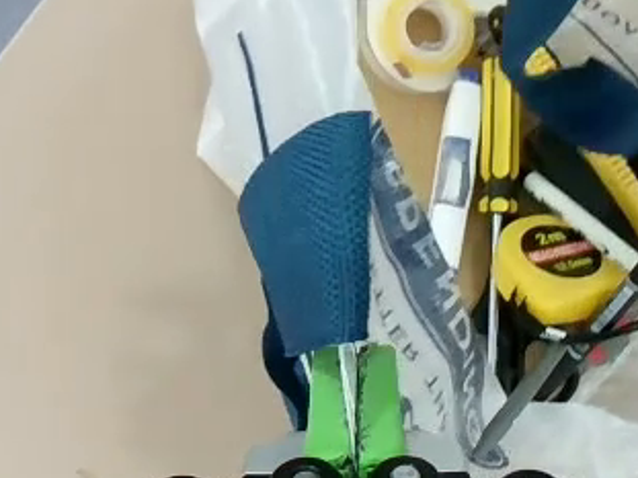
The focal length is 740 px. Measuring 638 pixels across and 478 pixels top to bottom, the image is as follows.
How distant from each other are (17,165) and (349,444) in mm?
341

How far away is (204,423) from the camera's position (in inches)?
15.40

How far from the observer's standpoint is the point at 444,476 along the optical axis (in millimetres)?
115

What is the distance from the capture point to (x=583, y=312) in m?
0.301

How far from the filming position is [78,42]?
405 mm

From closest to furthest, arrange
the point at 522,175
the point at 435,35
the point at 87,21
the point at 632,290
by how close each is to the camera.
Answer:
the point at 632,290 → the point at 522,175 → the point at 435,35 → the point at 87,21

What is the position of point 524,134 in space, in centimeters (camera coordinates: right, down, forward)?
(9.2, -4.7, 32.4)

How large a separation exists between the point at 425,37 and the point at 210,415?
0.228 m

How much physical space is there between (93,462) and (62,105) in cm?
20.2

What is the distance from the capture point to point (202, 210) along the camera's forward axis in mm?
397

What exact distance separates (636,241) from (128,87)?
27.9 cm

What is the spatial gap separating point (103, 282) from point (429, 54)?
212 millimetres

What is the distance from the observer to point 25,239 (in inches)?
15.79

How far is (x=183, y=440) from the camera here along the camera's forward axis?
1.283ft

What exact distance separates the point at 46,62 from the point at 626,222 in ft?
1.068

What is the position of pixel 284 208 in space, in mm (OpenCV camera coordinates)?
(-7, -6, 144)

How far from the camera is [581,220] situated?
30.9cm

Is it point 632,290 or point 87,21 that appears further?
point 87,21

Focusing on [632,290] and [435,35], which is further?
[435,35]

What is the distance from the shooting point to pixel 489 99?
1.075 feet

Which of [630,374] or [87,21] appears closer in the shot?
[630,374]

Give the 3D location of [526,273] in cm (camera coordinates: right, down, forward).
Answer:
(8.7, 1.5, 30.5)

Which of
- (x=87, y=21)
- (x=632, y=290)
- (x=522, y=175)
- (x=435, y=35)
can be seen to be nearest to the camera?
(x=632, y=290)
